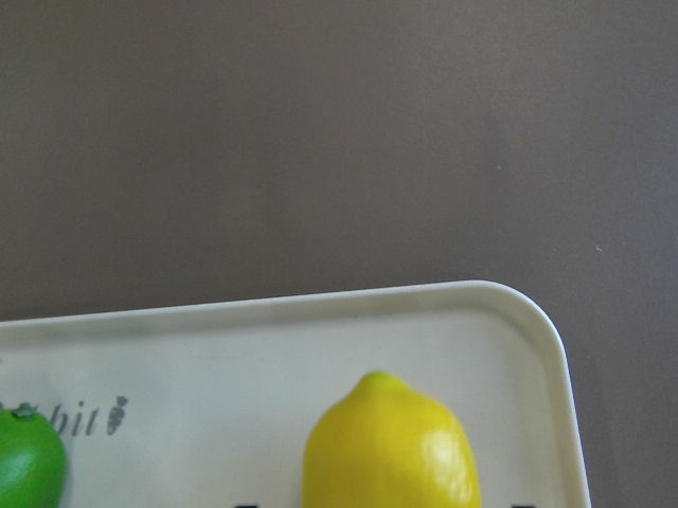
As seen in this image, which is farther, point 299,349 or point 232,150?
point 232,150

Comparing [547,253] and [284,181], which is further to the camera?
[284,181]

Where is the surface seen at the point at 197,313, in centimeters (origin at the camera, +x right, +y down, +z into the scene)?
(-6.3, 2.7, 21.8)

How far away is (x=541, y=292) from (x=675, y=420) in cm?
7.2

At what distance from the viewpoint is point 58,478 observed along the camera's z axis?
0.20 meters

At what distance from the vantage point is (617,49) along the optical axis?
233mm

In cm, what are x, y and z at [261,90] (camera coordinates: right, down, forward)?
(-4.0, -8.2, 24.9)

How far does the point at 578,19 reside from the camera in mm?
238

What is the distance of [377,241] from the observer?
0.743 feet

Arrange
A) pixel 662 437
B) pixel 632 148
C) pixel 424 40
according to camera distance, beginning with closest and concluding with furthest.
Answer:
pixel 662 437 < pixel 632 148 < pixel 424 40

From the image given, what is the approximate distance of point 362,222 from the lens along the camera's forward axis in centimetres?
22.9

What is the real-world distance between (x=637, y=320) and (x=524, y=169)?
81 mm

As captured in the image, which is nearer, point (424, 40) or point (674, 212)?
point (674, 212)

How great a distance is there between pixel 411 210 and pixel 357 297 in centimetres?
5.0

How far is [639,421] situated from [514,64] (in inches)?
6.68

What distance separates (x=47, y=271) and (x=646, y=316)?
0.28 meters

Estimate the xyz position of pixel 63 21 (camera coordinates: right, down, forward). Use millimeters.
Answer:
(-154, -129, 271)

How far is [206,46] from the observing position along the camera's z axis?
257 mm

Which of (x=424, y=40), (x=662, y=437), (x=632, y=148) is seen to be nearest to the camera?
(x=662, y=437)

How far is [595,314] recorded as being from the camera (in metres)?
0.21

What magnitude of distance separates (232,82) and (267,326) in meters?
0.13

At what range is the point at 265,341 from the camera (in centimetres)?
21.7

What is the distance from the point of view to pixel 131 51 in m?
0.26
